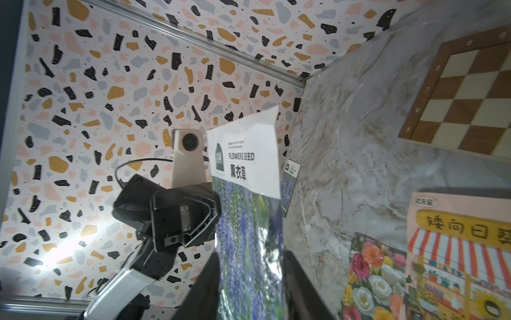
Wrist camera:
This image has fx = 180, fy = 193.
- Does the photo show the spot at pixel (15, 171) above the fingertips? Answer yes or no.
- Yes.
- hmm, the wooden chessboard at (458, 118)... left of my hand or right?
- The side of the gripper that the wooden chessboard is on is the right.
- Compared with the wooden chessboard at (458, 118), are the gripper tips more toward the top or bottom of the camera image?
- The gripper tips are closer to the bottom edge than the wooden chessboard at (458, 118).
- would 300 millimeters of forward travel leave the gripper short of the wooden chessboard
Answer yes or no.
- No
